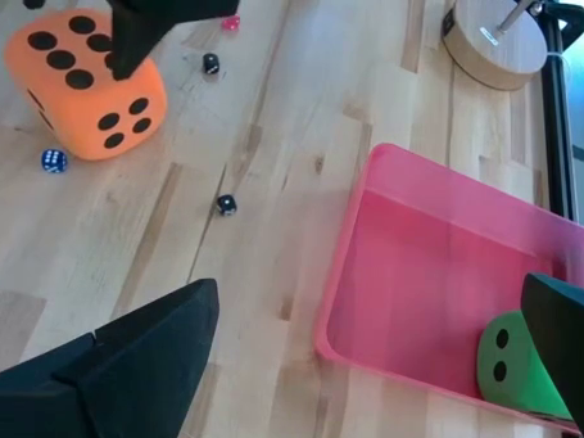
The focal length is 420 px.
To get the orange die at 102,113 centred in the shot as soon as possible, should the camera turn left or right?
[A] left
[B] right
[A]
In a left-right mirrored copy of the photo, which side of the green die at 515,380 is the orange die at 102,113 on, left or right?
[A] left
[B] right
[B]
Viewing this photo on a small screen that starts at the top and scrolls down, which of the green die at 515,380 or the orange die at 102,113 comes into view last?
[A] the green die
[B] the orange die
[A]
